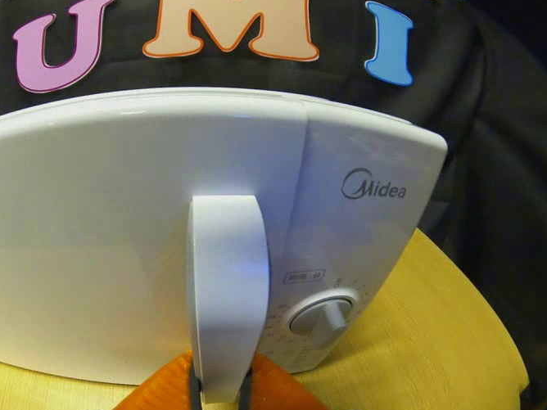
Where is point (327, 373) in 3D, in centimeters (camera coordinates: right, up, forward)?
(6.5, -18.6, 20.9)

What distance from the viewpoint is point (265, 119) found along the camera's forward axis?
7.5 centimetres

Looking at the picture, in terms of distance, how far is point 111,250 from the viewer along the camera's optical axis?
8.4cm

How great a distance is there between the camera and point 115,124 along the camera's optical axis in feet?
0.209

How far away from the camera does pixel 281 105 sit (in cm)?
7.6

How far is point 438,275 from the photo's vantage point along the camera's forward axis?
37.8 cm

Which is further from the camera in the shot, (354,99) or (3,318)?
(354,99)

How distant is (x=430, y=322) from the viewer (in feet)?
0.921

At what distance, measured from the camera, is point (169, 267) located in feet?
0.310

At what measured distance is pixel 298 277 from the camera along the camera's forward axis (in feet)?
0.376

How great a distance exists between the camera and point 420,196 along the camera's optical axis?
109mm

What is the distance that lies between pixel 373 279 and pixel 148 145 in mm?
130

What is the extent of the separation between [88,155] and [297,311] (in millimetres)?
126

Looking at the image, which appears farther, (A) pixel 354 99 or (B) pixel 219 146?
(A) pixel 354 99

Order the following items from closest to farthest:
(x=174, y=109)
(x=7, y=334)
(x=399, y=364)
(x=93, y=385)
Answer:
1. (x=174, y=109)
2. (x=7, y=334)
3. (x=93, y=385)
4. (x=399, y=364)

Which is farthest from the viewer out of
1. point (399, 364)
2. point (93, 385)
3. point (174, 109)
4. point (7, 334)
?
point (399, 364)

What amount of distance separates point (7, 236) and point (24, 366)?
0.658ft

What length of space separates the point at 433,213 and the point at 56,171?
35.53 inches

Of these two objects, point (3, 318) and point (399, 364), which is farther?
point (399, 364)

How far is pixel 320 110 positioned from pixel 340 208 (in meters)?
0.042

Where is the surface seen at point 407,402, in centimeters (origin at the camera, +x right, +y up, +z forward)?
(16.2, -21.8, 17.3)

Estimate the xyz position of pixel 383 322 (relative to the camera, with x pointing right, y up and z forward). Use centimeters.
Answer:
(14.7, -15.7, 27.8)

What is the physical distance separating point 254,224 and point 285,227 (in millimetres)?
23
